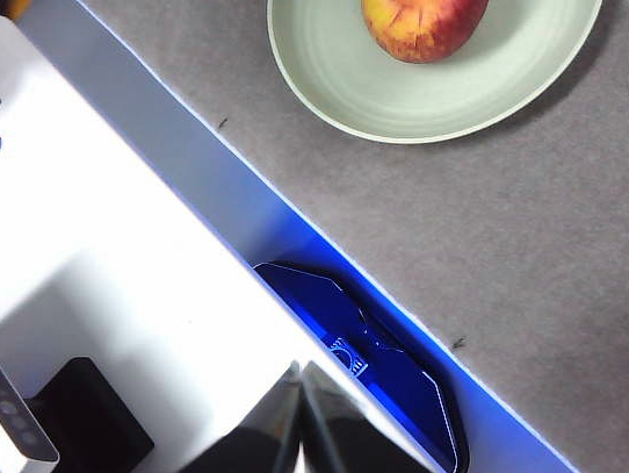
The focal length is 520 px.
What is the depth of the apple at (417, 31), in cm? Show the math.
Physical span: about 5.8 cm
Edge pixels: (369, 31), (472, 31)
Span in the image = 472 - 369 = 103 px
Distance = focal length * physical span / span in the image = 520 * 5.8 / 103 = 29.3 cm
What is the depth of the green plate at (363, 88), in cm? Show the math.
Physical span: about 16.7 cm
Edge pixels: (281, 71), (562, 71)
Span in the image = 562 - 281 = 281 px
Distance = focal length * physical span / span in the image = 520 * 16.7 / 281 = 30.9 cm
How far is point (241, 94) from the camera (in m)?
0.369
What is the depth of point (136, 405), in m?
0.361
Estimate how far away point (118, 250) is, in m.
0.379
